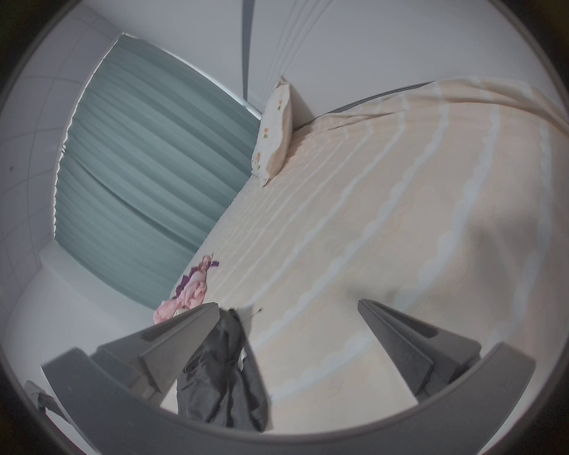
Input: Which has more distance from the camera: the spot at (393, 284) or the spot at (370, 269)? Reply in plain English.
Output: Looks like the spot at (370, 269).
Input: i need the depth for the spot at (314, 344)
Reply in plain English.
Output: It's 13.0 cm away.
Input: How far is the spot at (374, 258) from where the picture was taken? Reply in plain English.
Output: 13.7 cm or so.
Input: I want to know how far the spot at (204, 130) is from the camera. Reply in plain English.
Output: Estimated at 122.1 cm.
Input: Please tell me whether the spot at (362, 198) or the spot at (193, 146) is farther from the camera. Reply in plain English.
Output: The spot at (193, 146), it's more distant.
